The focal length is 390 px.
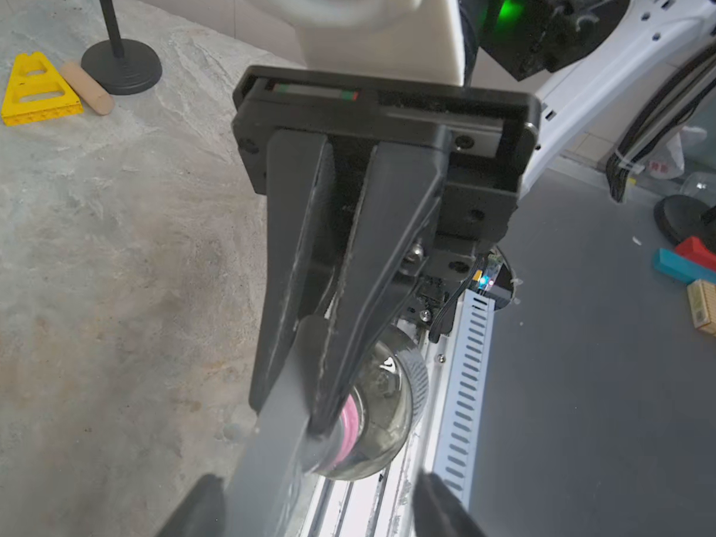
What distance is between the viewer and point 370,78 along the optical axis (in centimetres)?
12.6

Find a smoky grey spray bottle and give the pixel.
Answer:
(385, 393)

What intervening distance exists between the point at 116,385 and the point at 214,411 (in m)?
0.098

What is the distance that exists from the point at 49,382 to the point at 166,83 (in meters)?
0.434

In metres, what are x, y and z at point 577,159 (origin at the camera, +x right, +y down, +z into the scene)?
(0.360, -0.170, 0.691)

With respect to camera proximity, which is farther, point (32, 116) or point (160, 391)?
point (32, 116)

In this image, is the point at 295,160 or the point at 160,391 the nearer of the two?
the point at 295,160

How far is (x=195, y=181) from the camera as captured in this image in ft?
1.636

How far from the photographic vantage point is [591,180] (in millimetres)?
680

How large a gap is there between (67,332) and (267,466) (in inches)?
15.39

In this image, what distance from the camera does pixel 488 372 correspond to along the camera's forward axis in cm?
46.2

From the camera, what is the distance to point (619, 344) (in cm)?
52.7

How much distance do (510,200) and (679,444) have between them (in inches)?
19.66

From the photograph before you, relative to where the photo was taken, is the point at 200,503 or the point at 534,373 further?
the point at 534,373

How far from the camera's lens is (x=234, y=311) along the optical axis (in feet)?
1.401

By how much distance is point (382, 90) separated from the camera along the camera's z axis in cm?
12.4

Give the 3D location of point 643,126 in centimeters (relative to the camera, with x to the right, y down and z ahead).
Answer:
(40.3, -19.0, 60.2)

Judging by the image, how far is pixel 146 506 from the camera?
0.324m
